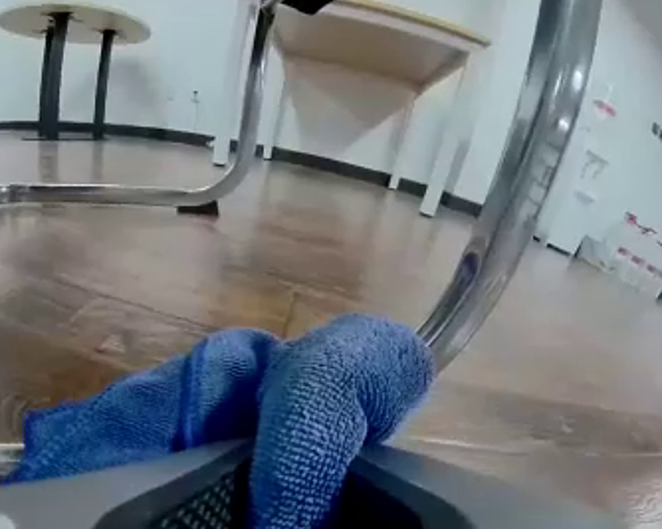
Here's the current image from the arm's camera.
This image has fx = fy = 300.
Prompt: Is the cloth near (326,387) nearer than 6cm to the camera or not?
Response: no

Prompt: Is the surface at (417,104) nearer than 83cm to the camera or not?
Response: no

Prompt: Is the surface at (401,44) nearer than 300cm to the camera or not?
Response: yes

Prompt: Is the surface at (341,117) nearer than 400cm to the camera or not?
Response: yes

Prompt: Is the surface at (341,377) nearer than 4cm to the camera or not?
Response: no

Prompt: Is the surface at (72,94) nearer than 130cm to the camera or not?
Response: no

